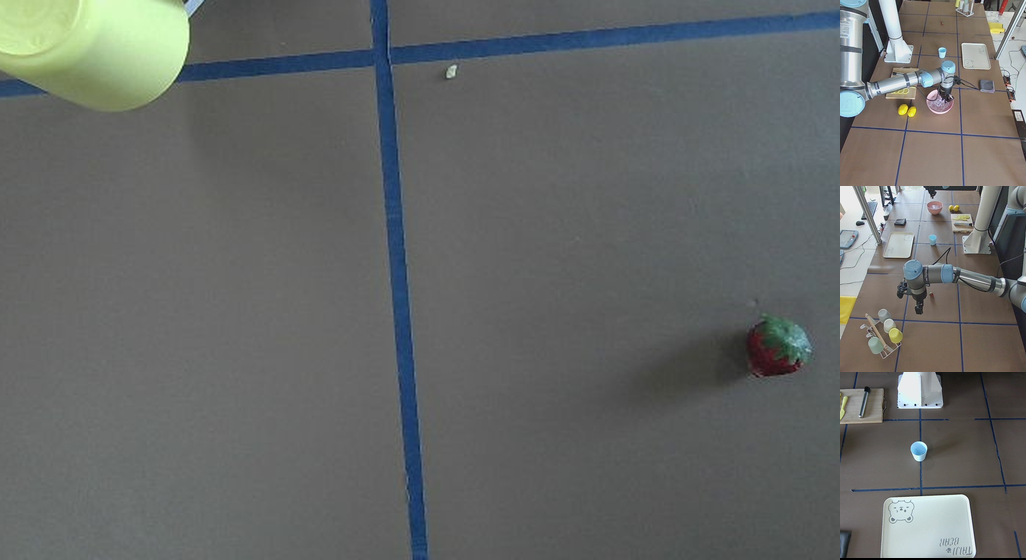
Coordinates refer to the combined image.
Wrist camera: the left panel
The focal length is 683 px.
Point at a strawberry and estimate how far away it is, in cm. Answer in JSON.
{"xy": [779, 345], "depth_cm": 37.2}
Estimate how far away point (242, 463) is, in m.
0.415
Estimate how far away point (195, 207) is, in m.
0.405
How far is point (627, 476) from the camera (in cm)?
40.8
